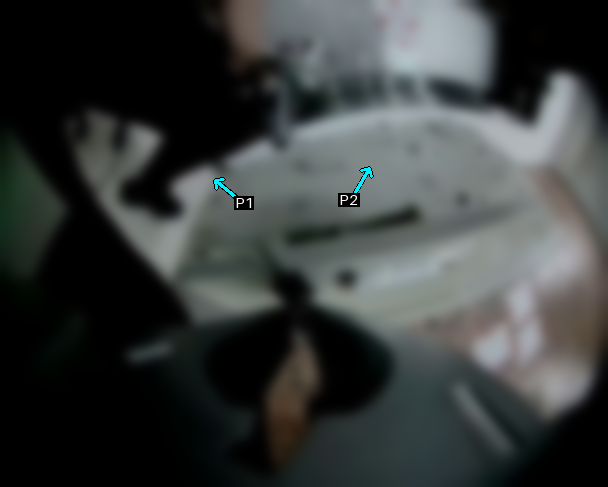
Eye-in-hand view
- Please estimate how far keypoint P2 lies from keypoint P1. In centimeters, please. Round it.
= 90
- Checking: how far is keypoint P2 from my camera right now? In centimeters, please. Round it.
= 48
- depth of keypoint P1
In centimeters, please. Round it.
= 81
